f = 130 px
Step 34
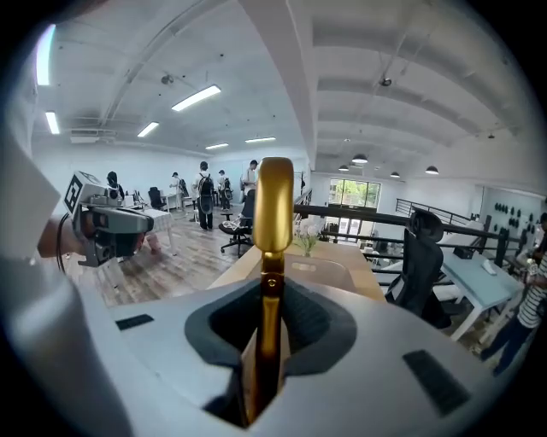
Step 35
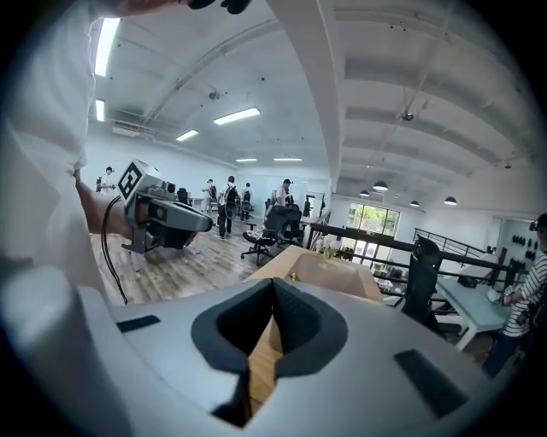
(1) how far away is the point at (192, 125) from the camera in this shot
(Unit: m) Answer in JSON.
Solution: {"answer_m": 3.75}
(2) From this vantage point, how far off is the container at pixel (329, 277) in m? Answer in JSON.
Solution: {"answer_m": 0.53}
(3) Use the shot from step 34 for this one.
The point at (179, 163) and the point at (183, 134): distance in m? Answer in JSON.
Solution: {"answer_m": 1.30}
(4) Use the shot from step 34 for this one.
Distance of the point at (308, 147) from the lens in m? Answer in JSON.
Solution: {"answer_m": 2.84}
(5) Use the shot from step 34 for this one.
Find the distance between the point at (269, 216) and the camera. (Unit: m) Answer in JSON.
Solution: {"answer_m": 0.10}
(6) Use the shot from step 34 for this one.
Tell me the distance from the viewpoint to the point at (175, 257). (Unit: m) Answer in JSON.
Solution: {"answer_m": 1.83}
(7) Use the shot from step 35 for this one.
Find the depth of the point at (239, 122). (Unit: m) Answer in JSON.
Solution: {"answer_m": 3.69}
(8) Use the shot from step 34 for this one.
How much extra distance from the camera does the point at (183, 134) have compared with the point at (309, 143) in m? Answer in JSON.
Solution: {"answer_m": 1.77}
